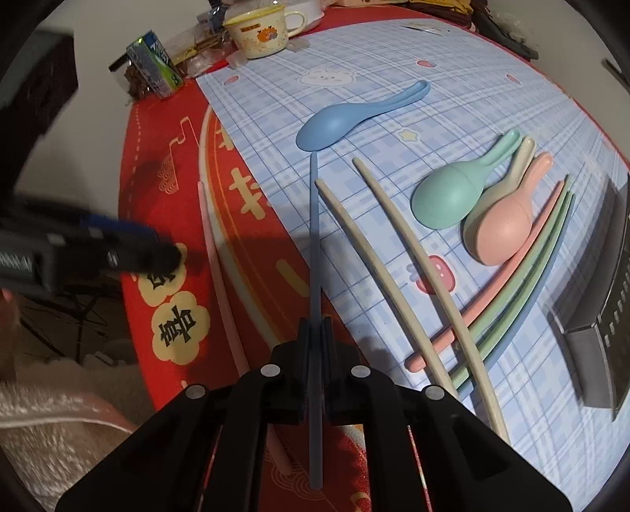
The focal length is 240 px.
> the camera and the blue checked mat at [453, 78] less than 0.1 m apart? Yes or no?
No
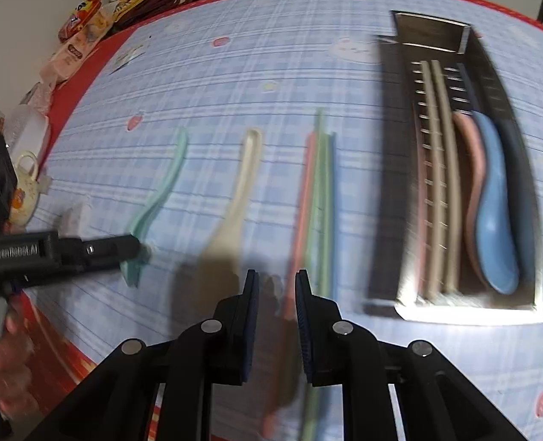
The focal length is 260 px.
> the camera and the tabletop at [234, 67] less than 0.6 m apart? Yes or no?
Yes
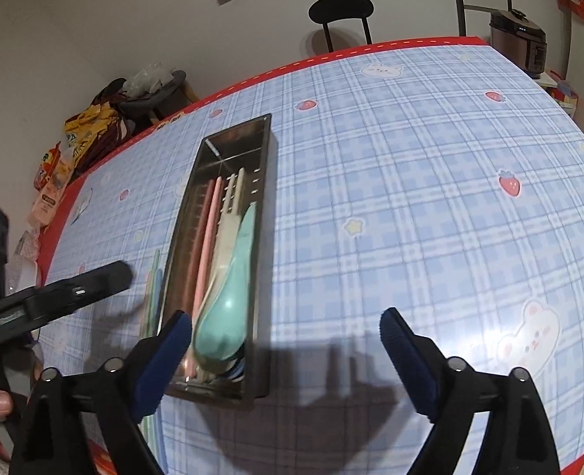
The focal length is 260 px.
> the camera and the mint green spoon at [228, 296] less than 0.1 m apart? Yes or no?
No
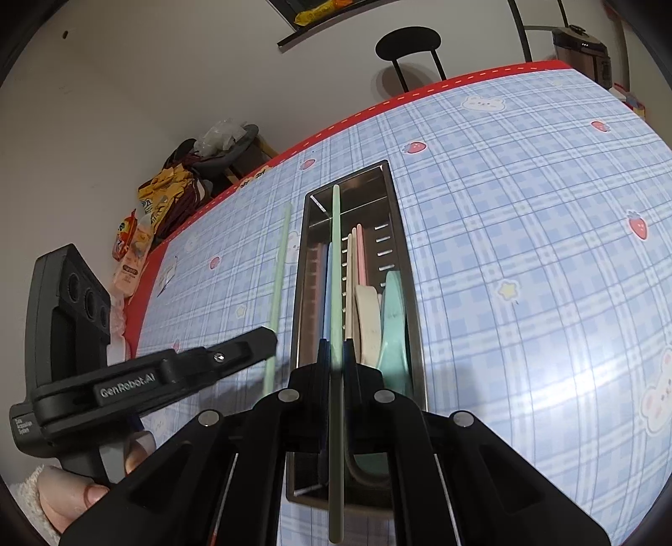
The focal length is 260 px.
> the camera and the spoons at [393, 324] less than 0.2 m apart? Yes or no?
Yes
